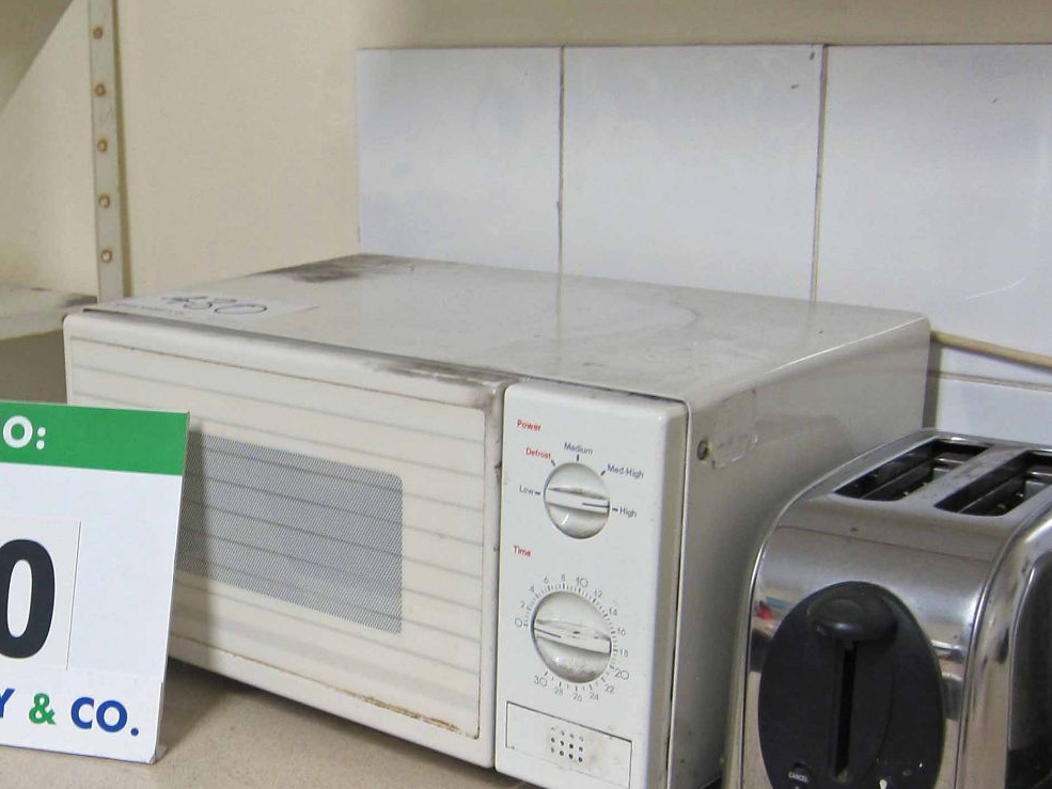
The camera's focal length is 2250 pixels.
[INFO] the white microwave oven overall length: 51 centimeters
